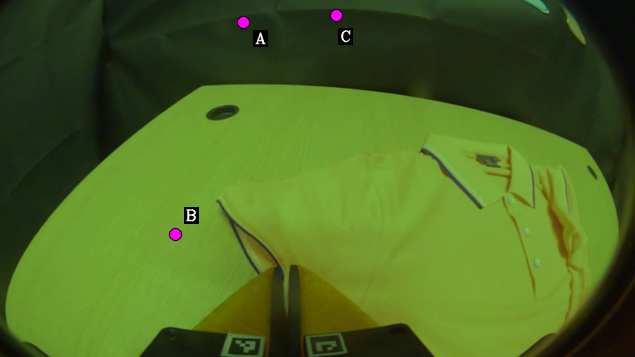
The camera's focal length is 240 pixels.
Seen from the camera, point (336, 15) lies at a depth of 352 millimeters.
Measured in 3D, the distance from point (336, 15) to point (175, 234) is 488 millimeters.
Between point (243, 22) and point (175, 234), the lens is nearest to point (175, 234).
